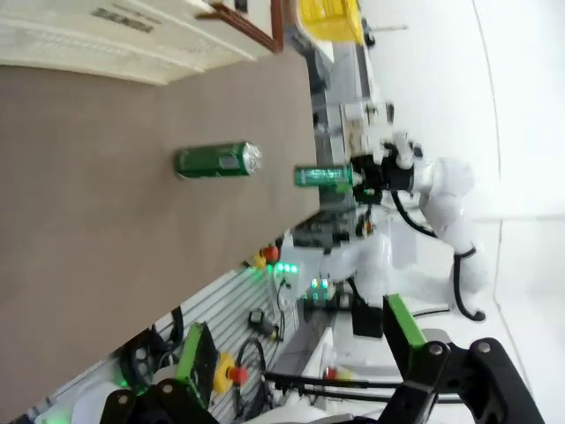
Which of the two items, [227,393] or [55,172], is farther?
[227,393]

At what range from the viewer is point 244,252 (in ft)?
2.232

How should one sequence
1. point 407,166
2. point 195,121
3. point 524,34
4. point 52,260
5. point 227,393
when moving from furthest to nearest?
point 524,34, point 227,393, point 407,166, point 195,121, point 52,260

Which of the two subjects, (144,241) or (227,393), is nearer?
(144,241)

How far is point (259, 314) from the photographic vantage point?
3.192 feet

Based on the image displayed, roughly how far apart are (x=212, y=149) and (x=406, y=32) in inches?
205.99

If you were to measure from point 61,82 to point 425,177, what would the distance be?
0.682 meters

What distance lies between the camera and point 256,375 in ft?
3.205

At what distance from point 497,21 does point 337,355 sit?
537.0 cm

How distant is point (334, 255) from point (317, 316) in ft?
10.903

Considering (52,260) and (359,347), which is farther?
(359,347)

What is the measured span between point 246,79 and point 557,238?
5.259 meters

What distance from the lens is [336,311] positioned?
414.4 centimetres

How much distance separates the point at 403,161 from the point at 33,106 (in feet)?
2.110

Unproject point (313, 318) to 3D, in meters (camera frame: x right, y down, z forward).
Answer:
(0.341, 1.219, 4.181)

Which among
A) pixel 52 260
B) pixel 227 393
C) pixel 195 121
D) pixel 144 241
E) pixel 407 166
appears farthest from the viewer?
pixel 227 393

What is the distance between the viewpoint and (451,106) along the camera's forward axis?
415.2 centimetres

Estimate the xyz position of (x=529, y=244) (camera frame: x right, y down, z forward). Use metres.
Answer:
(3.712, 0.246, 3.936)

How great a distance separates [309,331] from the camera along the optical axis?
13.091ft

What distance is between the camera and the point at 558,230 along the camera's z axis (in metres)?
3.673

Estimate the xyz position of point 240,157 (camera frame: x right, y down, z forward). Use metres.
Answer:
(-0.066, -0.097, 0.426)

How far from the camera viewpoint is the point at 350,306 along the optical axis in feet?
12.811

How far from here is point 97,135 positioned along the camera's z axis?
13.03 inches
